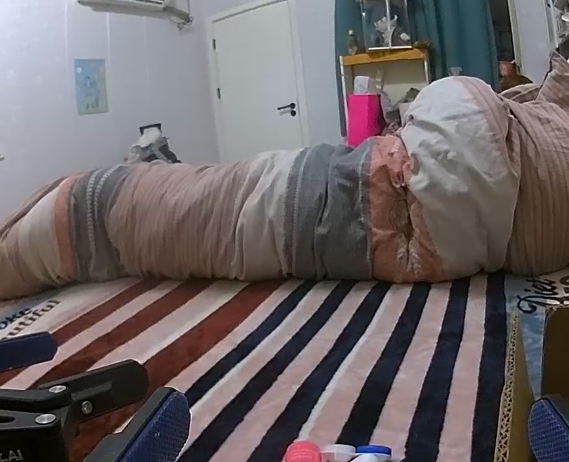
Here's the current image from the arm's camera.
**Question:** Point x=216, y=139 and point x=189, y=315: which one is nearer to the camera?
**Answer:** point x=189, y=315

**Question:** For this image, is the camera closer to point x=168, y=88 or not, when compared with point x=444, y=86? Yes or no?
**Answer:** no

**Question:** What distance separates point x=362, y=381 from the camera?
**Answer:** 16.9in

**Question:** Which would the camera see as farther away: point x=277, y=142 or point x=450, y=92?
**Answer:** point x=277, y=142

